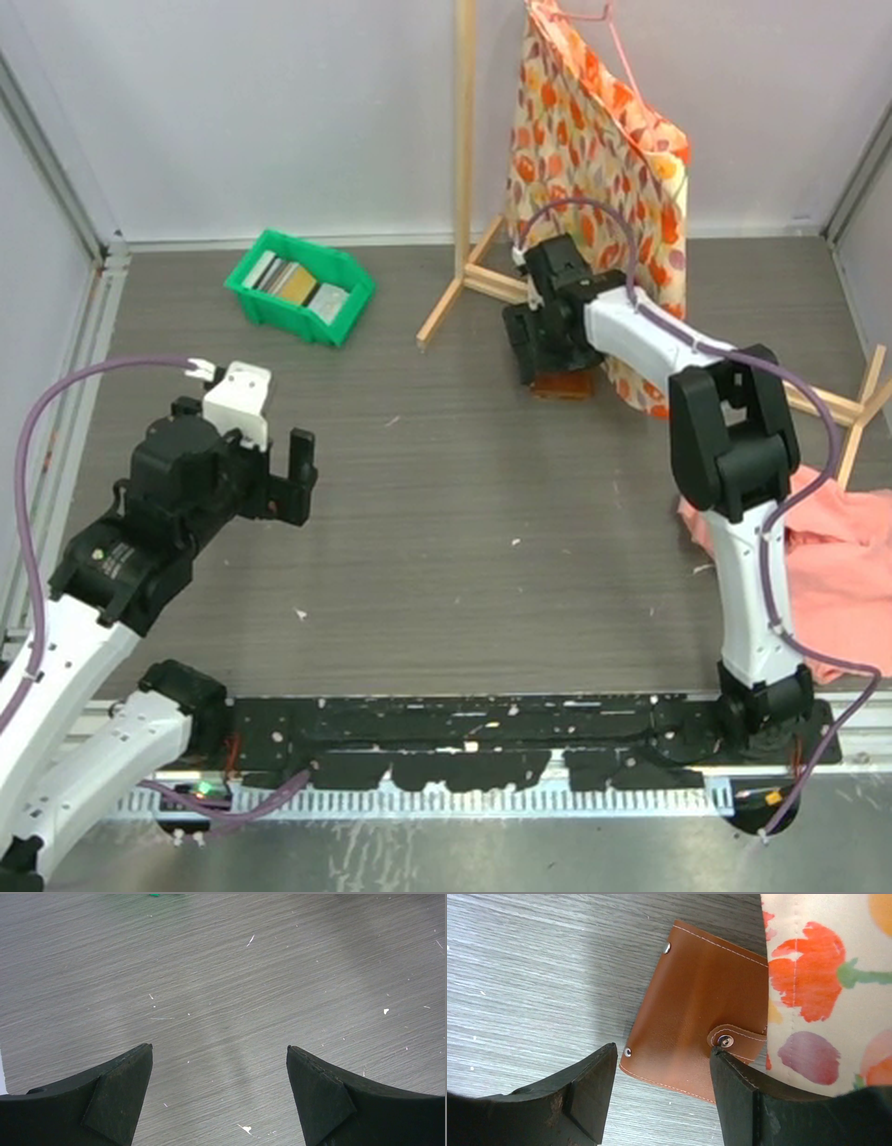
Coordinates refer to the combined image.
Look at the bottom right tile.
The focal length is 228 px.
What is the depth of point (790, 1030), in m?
0.108
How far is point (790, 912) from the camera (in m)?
0.097
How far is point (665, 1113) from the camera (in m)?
0.186
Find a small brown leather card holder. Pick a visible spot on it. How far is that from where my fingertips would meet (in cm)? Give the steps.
Where the fingertips would meet: at (662, 1050), depth ≈ 14.9 cm
Small brown leather card holder: at (693, 1015), depth ≈ 13.8 cm
Forward = object depth - fingertip depth = 13.8 - 14.9 = -1.1 cm
Right of the fingertips ≈ 1.9 cm
Down from the fingertips ≈ -2.3 cm
Distance = √(forward² + right² + down²) = √((-1.1)² + 1.9² + (-2.3)²) = 3.2 cm
